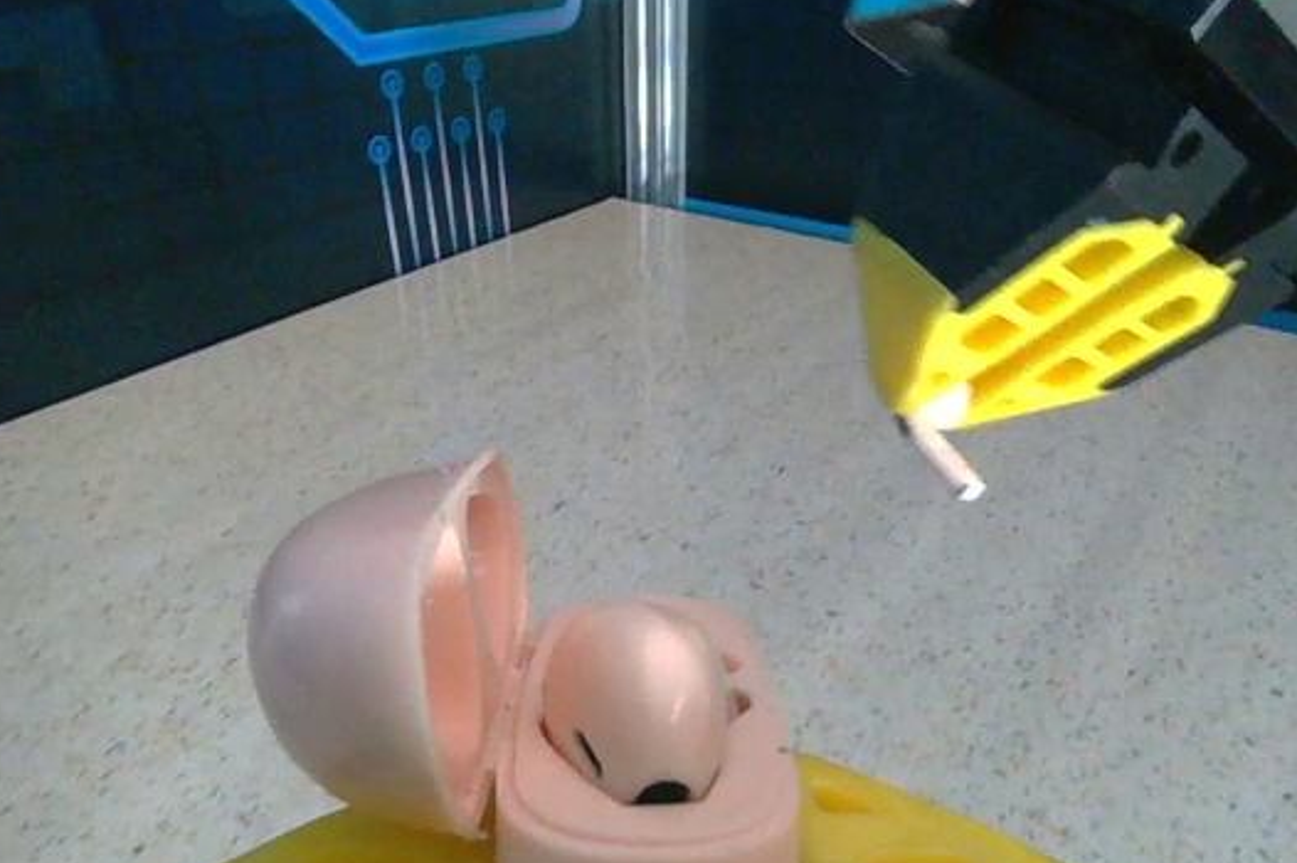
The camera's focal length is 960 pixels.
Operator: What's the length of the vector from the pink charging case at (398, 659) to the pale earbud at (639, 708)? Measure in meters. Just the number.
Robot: 0.015
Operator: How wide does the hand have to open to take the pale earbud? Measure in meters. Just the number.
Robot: 0.013
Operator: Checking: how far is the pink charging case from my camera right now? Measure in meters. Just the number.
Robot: 0.059
